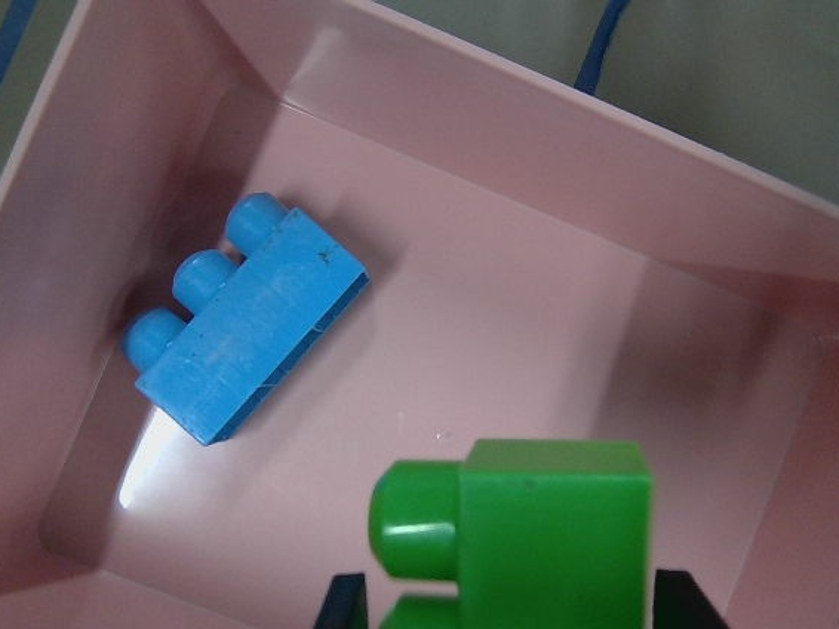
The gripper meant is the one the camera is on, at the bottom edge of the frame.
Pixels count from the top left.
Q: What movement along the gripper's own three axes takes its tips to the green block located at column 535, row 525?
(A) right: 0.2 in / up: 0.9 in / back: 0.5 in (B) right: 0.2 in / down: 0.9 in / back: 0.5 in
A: (A)
